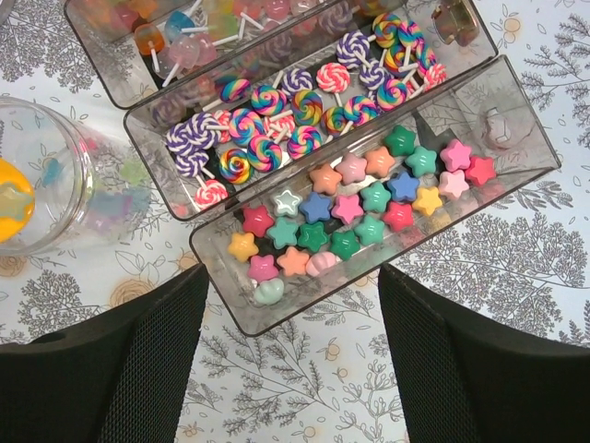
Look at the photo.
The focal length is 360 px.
[request] how far is the hand from the jar located at 55,175 at the finger tips
Options: 26.9 centimetres | 13.1 centimetres | 6.3 centimetres
[reply] 13.1 centimetres
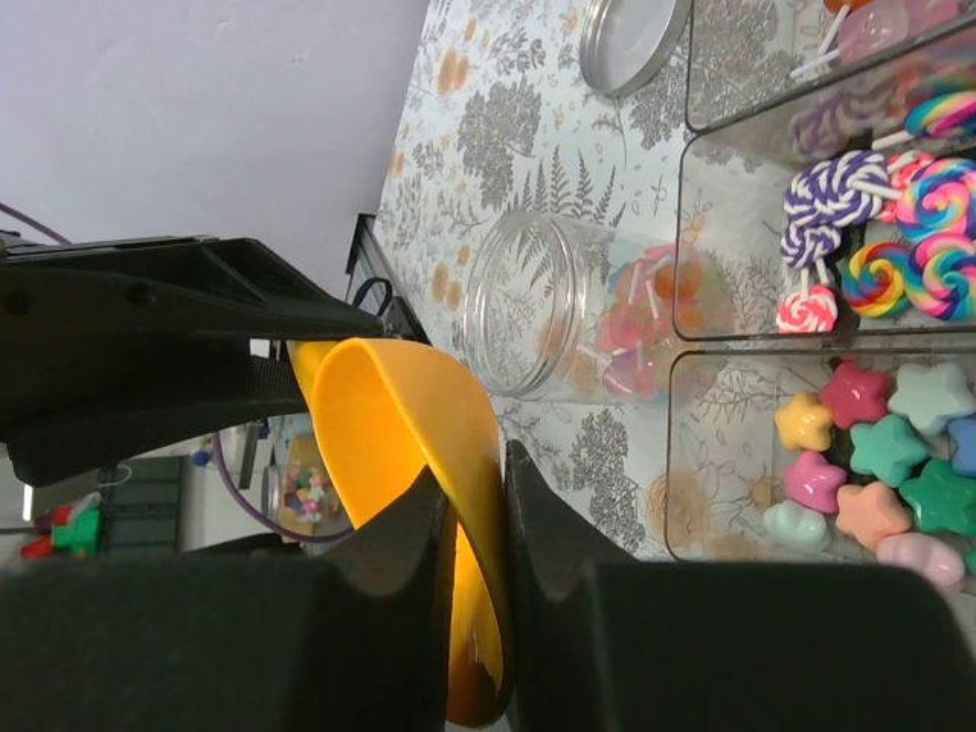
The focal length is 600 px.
[request] how far is the hand from the candies located at 877,450 at the finger tips
Options: 22.6 centimetres | 14.3 centimetres | 56.5 centimetres | 35.7 centimetres
[reply] 14.3 centimetres
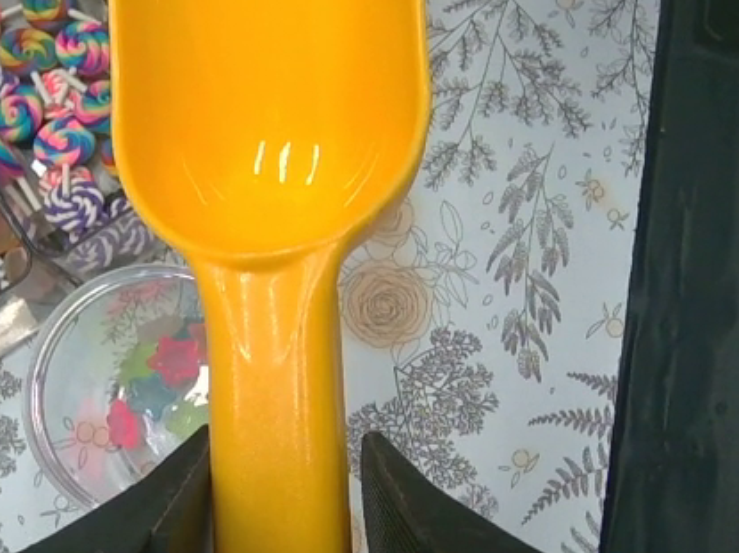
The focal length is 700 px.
[request] how far is the hand from the jar located at 63,352 at the finger tips
Options: 19.7 centimetres | 40.9 centimetres
[reply] 19.7 centimetres
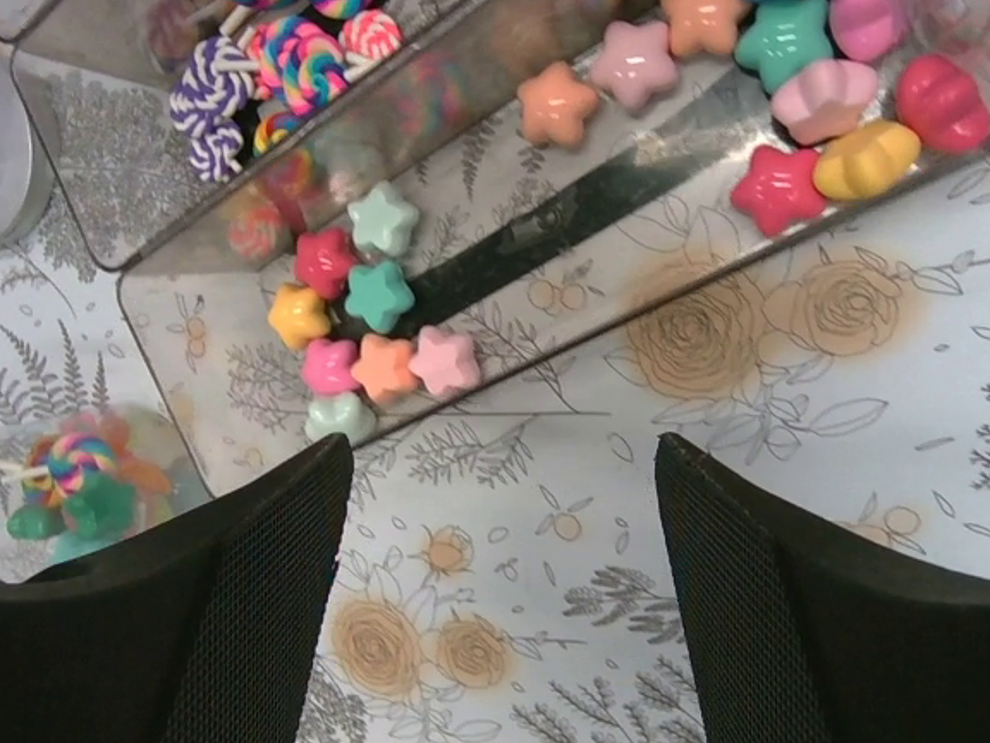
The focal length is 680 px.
[request] how far is the hand from the cup located at 69,480 at the finger tips
Options: 18.8 centimetres | 40.8 centimetres
[reply] 18.8 centimetres
